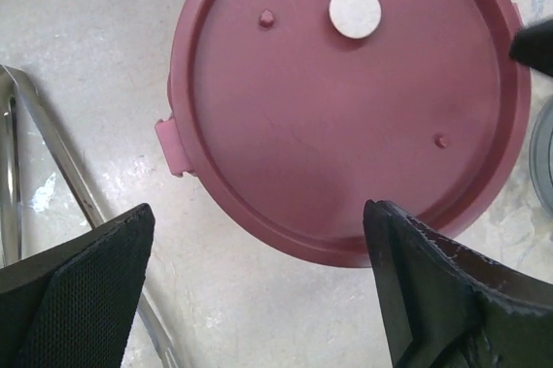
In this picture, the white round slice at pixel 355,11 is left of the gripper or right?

right

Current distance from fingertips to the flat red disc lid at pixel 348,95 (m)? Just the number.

0.057

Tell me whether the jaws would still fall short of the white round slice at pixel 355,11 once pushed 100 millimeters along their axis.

No

